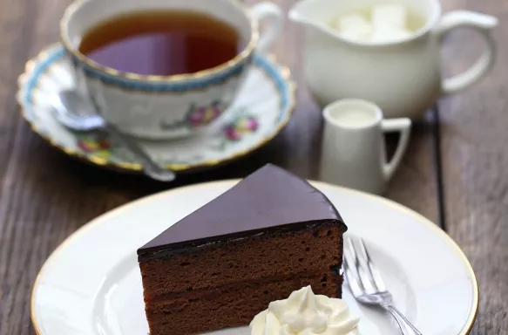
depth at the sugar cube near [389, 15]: 707 millimeters
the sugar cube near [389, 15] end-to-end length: 18 millimeters
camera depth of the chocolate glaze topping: 590 millimeters
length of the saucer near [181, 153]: 141 millimeters
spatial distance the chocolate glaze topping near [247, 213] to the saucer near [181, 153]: 101 millimeters
